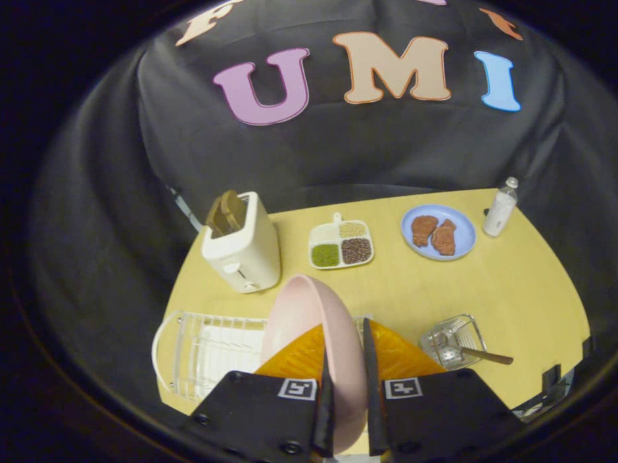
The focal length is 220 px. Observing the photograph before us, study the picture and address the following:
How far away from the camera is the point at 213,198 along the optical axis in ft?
2.815

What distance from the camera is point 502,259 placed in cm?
37.7

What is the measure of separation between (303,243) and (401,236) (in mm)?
269

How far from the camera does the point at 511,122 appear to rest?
398 millimetres

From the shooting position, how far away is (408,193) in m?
0.752

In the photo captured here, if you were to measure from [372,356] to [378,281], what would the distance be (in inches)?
15.07

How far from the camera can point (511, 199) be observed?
34.0cm

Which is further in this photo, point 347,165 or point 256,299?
point 347,165

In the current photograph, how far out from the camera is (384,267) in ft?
1.547

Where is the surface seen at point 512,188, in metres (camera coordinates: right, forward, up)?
(0.466, 0.327, 0.129)

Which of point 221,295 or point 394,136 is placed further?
point 394,136

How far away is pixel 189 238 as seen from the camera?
879 millimetres

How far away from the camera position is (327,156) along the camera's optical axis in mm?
699

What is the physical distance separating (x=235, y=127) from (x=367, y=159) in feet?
1.581

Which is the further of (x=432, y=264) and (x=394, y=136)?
(x=394, y=136)

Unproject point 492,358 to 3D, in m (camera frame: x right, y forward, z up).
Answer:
(0.239, 0.161, -0.207)

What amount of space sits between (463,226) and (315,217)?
0.444m

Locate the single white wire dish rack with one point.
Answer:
(204, 352)
